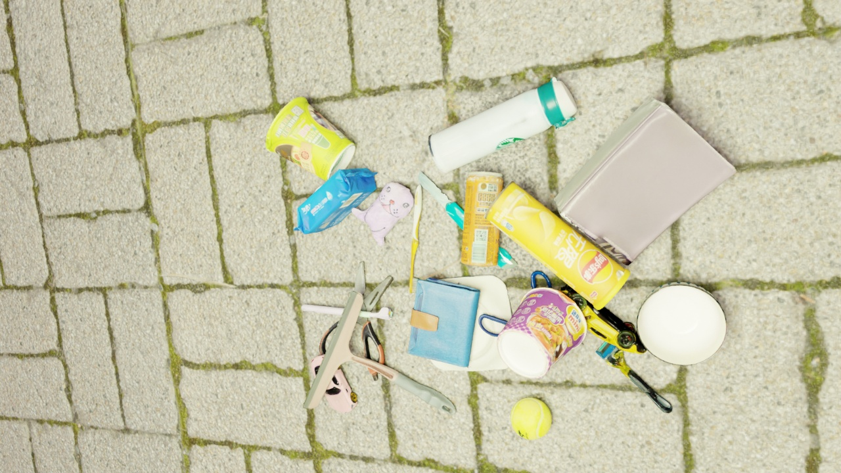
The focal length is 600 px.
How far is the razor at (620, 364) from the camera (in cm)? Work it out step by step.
Opposite edges: (600, 345), (672, 407)
Actual size across the view ≈ 14.4 cm
Apparent size = sqrt((672 - 600)^2 + (407 - 345)^2) = 95 px
Distance from the camera = focal length * actual size / apparent size = 600 * 14.4 / 95 = 90.9 cm
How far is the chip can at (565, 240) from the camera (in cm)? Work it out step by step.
Opposite edges: (495, 200), (617, 293)
Actual size across the view ≈ 22.1 cm
Apparent size = sqrt((617 - 495)^2 + (293 - 200)^2) = 153 px
Distance from the camera = focal length * actual size / apparent size = 600 * 22.1 / 153 = 86.7 cm
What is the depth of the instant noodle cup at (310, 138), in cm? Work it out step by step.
Opposite edges: (274, 118), (351, 159)
Actual size across the view ≈ 15.0 cm
Apparent size = sqrt((351 - 274)^2 + (159 - 118)^2) = 87 px
Distance from the camera = focal length * actual size / apparent size = 600 * 15.0 / 87 = 103.4 cm
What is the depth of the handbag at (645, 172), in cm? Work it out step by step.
Opposite edges: (694, 129), (586, 236)
Actual size across the view ≈ 21.3 cm
Apparent size = sqrt((694 - 586)^2 + (236 - 129)^2) = 152 px
Distance from the camera = focal length * actual size / apparent size = 600 * 21.3 / 152 = 84.1 cm
